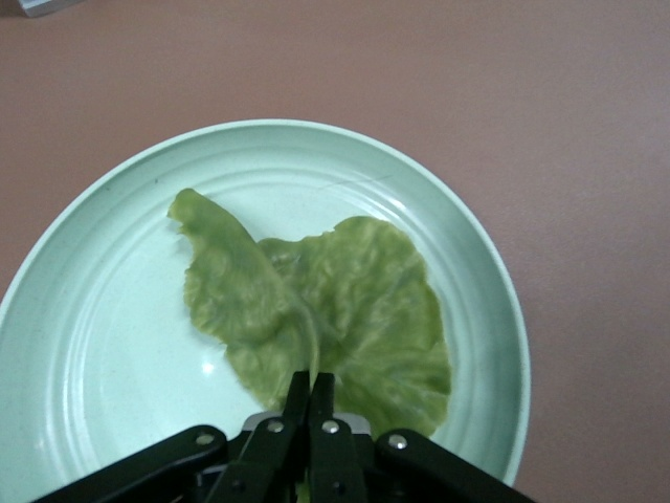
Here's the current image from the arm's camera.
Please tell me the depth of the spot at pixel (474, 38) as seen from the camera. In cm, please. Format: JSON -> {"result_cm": 26}
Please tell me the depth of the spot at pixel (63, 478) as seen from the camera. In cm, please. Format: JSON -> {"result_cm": 16}
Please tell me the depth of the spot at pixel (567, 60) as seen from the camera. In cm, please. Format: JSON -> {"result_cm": 25}
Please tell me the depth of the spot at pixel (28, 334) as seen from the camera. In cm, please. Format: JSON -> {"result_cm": 17}
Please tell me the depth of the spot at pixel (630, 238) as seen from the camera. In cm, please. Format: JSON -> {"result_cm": 20}
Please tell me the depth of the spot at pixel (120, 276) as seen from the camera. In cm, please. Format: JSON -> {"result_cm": 19}
